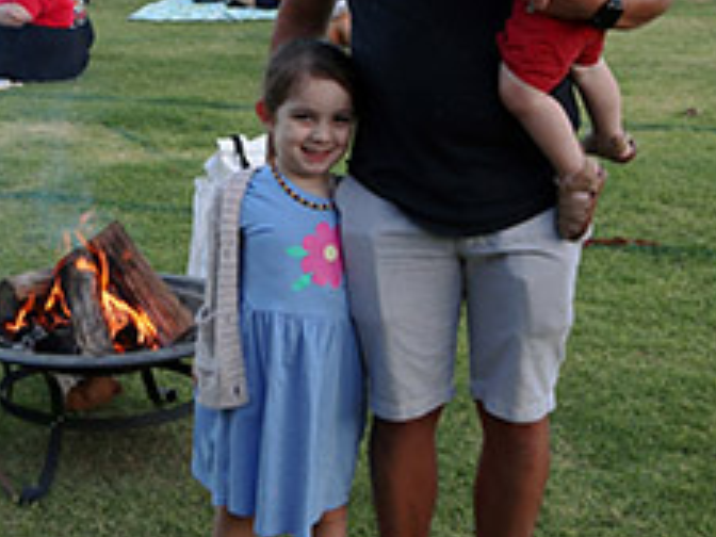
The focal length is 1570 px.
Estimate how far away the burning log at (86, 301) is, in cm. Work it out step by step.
Endpoints: (77, 248), (92, 356)
True size: about 28.2 cm
Apparent size = sqrt((92 - 77)^2 + (356 - 248)^2) = 109 px
Depth = focal length * true size / apparent size = 1570 * 28.2 / 109 = 406.2 cm
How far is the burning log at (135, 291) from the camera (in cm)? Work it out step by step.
Endpoints: (97, 232), (183, 341)
True size: about 36.5 cm
Apparent size = sqrt((183 - 97)^2 + (341 - 232)^2) = 139 px
Depth = focal length * true size / apparent size = 1570 * 36.5 / 139 = 412.3 cm
